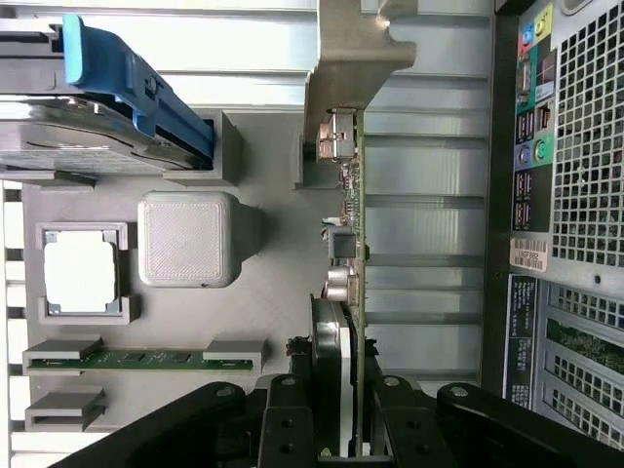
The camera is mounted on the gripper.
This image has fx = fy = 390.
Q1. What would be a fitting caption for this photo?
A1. A black gripper holds a circuit board upright above a grey tray of computer parts.

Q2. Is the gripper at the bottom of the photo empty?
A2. No, it is holding a circuit board with a metal bracket.

Q3. what depth is the holder at (236, 350) at
A3. ~9.2 in

Q4. What's the range from the camera to the green memory stick at (146, 359)?
A4. ~9.4 in

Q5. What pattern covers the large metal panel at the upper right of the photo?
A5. It is covered in a grid of small, closely spaced holes.

